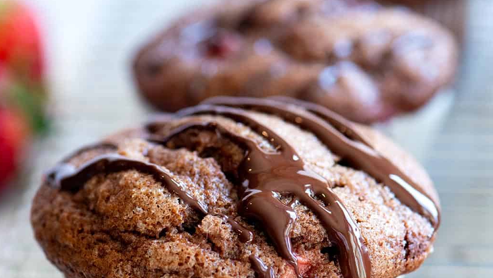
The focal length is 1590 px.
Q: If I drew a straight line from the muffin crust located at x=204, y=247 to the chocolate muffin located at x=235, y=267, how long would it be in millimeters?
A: ~7 mm.
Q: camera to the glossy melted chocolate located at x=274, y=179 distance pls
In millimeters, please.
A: ~297 mm.
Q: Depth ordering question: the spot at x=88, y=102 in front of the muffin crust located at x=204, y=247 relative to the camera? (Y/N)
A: N.
